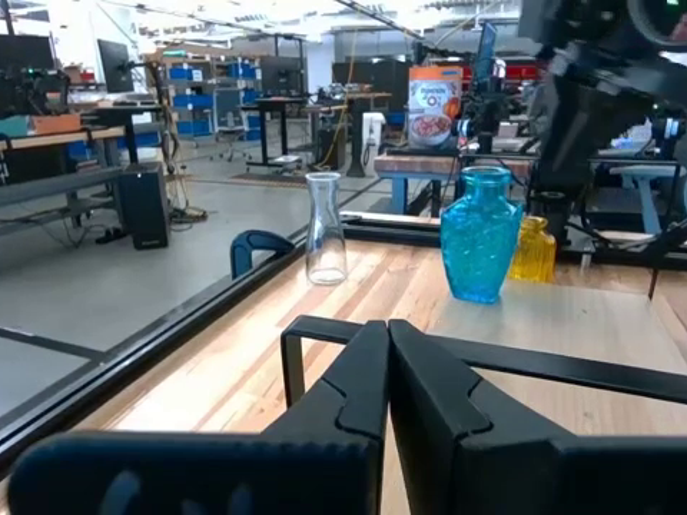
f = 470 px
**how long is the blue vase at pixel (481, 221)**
13.2 centimetres

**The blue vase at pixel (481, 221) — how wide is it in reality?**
7.3 centimetres

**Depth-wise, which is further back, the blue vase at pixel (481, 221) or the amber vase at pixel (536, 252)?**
the amber vase

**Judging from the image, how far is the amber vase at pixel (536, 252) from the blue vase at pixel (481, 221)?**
16.2 centimetres

